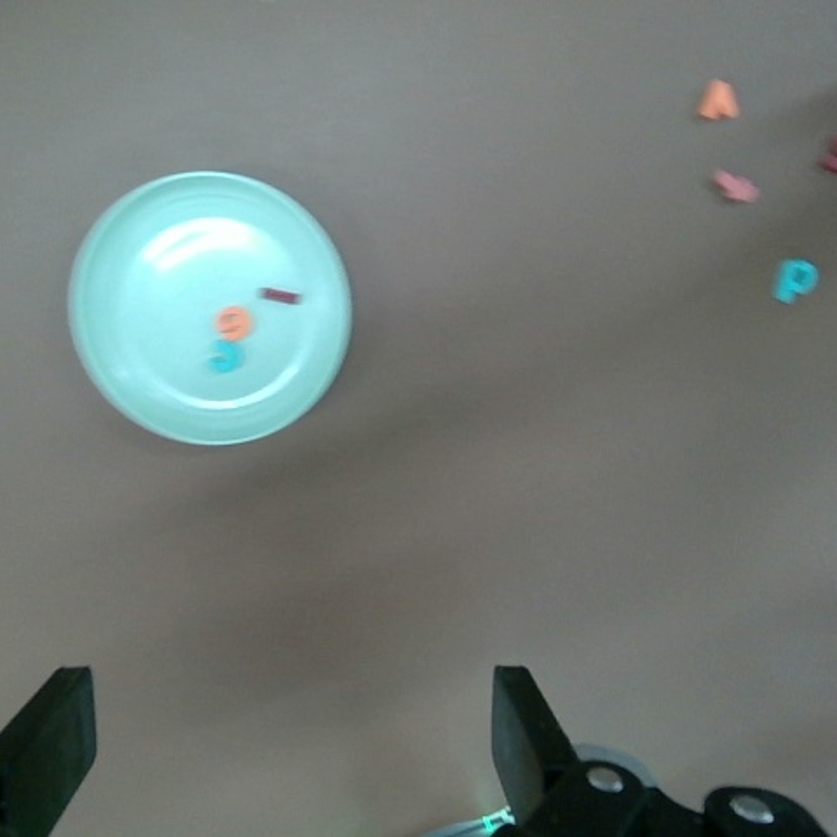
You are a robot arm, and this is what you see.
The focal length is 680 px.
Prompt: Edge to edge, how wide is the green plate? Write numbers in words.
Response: Two hundred three millimetres.

